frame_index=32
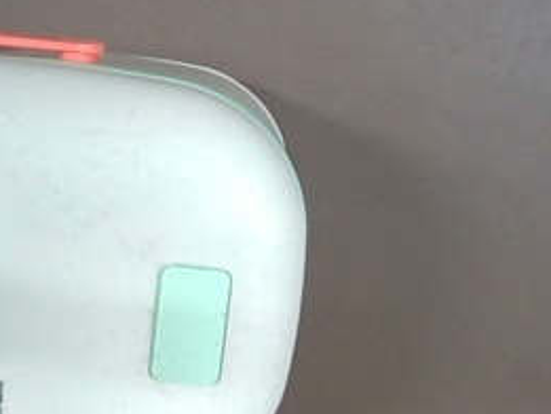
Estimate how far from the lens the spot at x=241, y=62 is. 17.4 in
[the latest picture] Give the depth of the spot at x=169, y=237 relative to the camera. 10.9 in
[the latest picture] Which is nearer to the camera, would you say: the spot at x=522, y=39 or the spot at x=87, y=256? the spot at x=87, y=256
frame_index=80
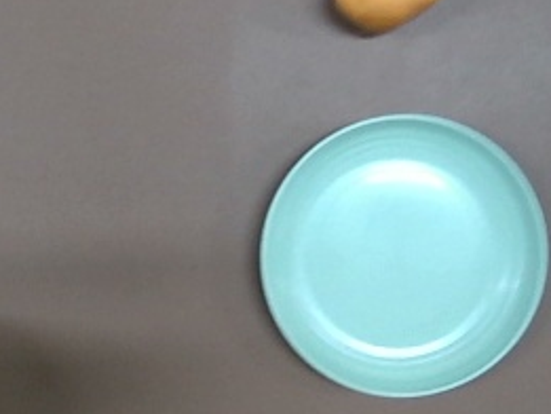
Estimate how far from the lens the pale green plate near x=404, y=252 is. 23.0 in
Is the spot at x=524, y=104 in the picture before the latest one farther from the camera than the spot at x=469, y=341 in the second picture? no
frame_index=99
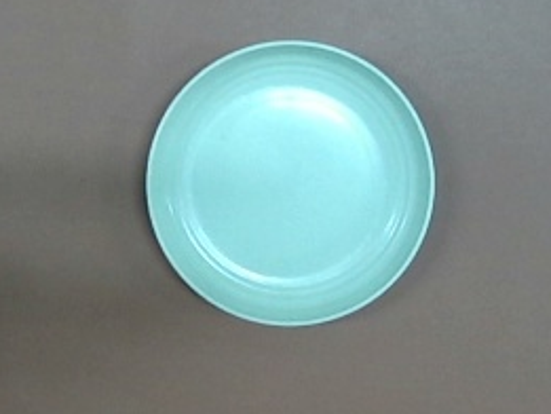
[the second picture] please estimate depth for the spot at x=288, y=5 22.8 in
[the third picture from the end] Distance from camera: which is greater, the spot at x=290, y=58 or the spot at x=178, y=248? the spot at x=290, y=58
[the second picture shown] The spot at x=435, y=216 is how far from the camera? 22.9 in
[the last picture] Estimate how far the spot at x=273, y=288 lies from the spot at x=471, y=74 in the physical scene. 8.1 in
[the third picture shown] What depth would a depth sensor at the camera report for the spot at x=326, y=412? 24.1 in
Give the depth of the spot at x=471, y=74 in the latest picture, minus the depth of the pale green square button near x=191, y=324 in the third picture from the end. 11.4 in
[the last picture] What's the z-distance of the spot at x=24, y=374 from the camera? 23.7 in
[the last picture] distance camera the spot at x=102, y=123 22.7 in
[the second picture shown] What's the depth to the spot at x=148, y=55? 22.8 in
